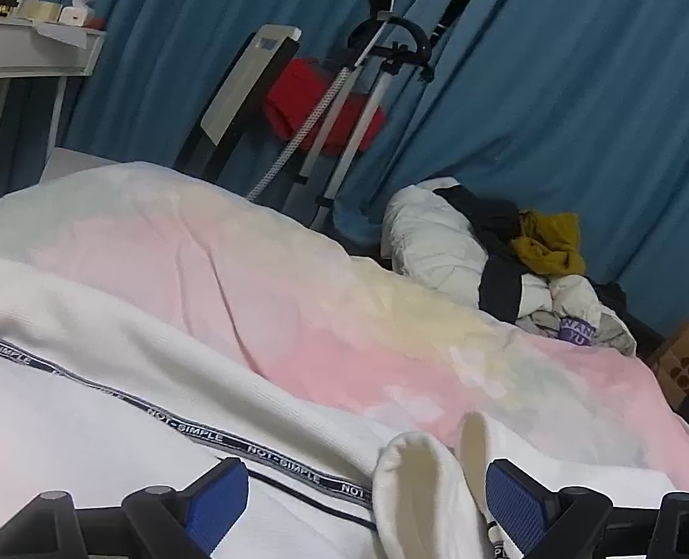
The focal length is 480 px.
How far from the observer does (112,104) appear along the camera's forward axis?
1543 millimetres

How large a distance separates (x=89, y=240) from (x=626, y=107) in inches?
68.59

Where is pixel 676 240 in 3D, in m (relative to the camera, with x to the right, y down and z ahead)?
(1.308, -0.205, 1.583)

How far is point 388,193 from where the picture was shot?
1615 mm

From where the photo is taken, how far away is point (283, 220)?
614 mm

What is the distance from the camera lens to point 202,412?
0.246 m

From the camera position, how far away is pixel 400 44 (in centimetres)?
126.2

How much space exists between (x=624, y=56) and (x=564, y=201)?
613 millimetres

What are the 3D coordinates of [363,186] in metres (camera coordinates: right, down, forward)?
(0.062, -0.317, 1.616)

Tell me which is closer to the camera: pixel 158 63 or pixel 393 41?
pixel 393 41

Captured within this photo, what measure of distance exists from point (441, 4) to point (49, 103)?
4.723ft

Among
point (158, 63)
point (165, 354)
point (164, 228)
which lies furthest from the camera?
point (158, 63)

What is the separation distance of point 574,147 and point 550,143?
9.6 cm

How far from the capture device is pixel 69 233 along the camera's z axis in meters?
0.375

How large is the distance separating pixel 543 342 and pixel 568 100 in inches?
45.39

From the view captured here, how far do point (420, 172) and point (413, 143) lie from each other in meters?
0.103

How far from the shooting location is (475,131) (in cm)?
153.0

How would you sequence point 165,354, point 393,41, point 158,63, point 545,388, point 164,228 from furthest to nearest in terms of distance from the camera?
point 158,63, point 393,41, point 545,388, point 164,228, point 165,354

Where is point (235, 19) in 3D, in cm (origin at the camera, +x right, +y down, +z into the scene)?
(-37.3, -89.9, 144.1)

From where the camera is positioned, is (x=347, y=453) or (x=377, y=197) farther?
(x=377, y=197)

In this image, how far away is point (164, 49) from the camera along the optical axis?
1.479m

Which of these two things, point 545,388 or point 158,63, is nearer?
point 545,388

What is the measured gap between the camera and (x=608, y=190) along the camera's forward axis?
1.565 m
